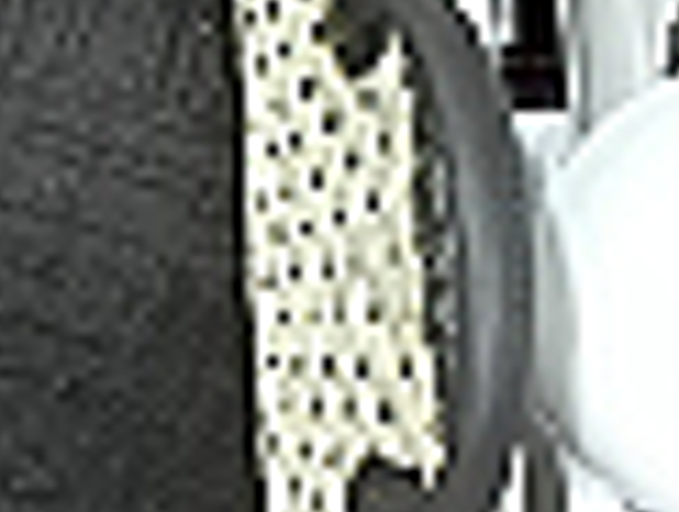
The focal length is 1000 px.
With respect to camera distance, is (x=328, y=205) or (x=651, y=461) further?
(x=328, y=205)

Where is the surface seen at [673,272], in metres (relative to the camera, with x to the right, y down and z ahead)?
(0.082, 0.004, 0.240)

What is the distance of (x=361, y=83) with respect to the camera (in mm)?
279

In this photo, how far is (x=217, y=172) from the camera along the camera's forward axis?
38.8 centimetres

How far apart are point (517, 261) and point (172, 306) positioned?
0.22m

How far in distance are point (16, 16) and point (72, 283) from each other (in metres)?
0.10

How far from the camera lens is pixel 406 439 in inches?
10.22

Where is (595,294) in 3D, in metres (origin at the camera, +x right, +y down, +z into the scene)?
(0.067, 0.010, 0.257)

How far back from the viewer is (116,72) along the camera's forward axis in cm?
37.9

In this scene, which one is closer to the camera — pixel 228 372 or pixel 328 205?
pixel 328 205

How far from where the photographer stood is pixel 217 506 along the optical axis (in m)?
0.38

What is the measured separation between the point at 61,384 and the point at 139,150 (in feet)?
0.30

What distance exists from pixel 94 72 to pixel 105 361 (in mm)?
108

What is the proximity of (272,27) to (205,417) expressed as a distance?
0.15m

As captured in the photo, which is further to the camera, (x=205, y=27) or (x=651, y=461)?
(x=205, y=27)

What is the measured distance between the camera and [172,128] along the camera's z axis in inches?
15.11

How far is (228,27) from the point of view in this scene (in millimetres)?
395

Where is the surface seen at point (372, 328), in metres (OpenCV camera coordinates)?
(0.009, 0.020, 0.275)

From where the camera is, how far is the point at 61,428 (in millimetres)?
360

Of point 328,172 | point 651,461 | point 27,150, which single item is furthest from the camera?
point 27,150

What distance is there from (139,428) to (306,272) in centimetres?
9.5

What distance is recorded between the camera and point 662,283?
242 mm

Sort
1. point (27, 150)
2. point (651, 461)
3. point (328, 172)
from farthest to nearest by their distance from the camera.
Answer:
point (27, 150) → point (328, 172) → point (651, 461)
